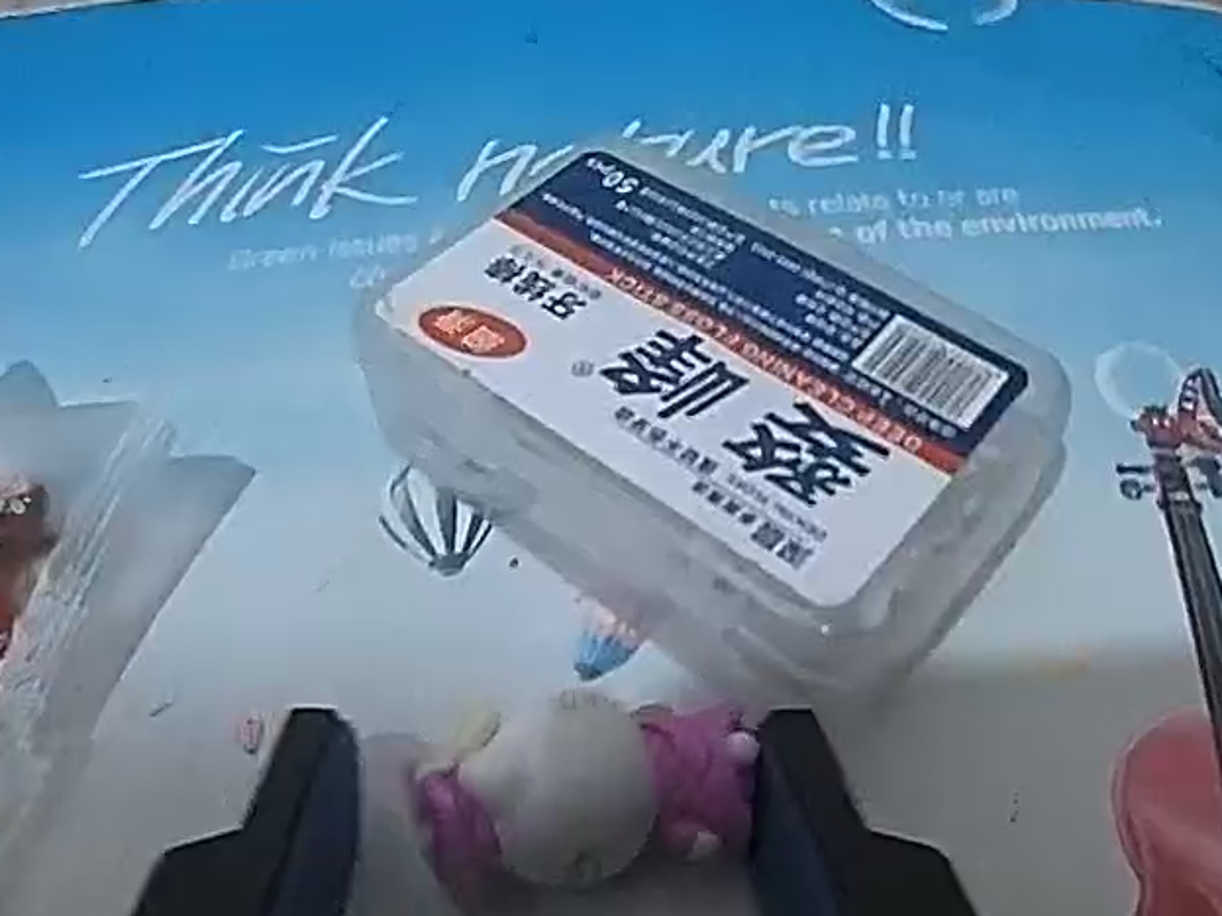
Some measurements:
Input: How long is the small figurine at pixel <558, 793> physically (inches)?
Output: 1.4 inches.
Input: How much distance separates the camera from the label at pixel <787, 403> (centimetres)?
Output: 13.3 centimetres.
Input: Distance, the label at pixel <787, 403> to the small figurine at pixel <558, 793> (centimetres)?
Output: 5.1 centimetres.
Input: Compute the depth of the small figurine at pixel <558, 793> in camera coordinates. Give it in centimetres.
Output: 10.8 centimetres.
